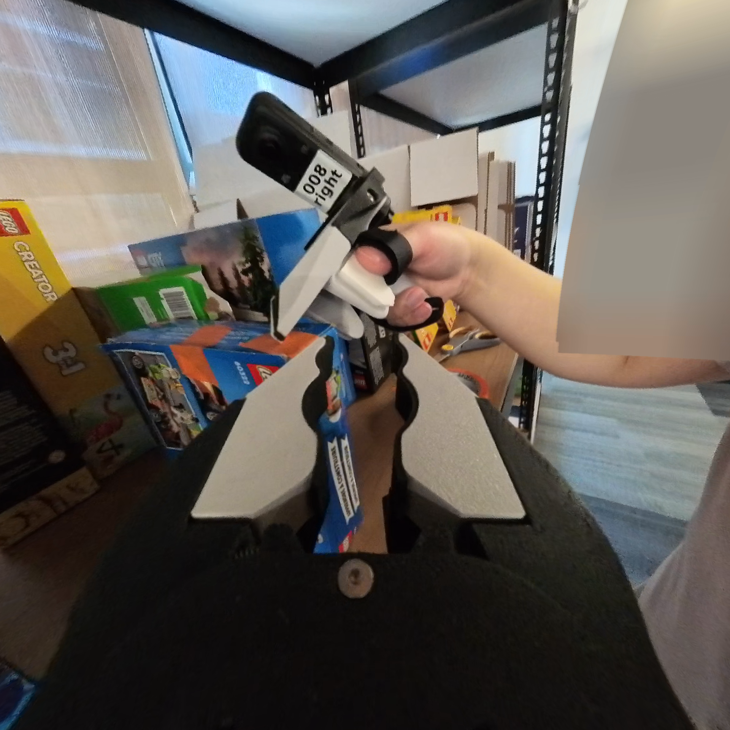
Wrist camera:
Query: At what distance from the camera does the spot at pixel (x=260, y=708) appear (centimeters)?
Result: 3.8 centimetres
Query: Of the spot at pixel (x=552, y=418) and the spot at pixel (x=666, y=379), which one is farther from the camera?
Result: The spot at pixel (x=552, y=418)
Query: closer to camera: the spot at pixel (x=288, y=503) or the spot at pixel (x=472, y=216)?
Result: The spot at pixel (x=288, y=503)
Query: How far from the camera would you say the spot at pixel (x=256, y=19) is (centimeters)?
Result: 62.0 centimetres
Query: Find the depth of the spot at pixel (x=646, y=487). Give it in centimeters.
Result: 150.4 centimetres
